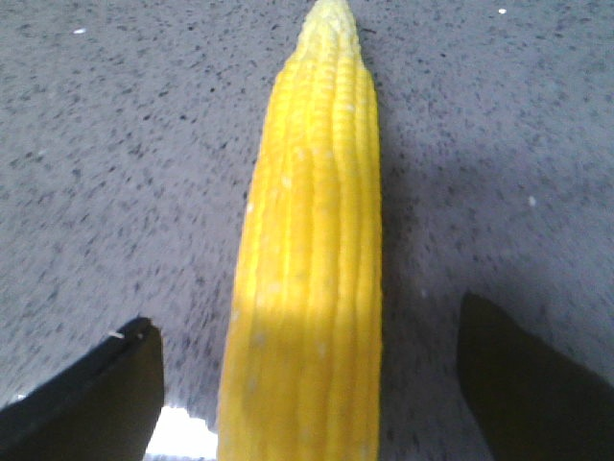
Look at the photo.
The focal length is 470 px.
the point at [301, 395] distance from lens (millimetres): 135
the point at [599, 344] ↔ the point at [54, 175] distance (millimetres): 227
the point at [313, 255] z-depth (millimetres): 147
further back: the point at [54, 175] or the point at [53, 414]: point at [54, 175]
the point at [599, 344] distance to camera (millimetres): 182
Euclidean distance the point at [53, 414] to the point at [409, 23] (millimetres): 202
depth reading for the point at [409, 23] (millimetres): 213
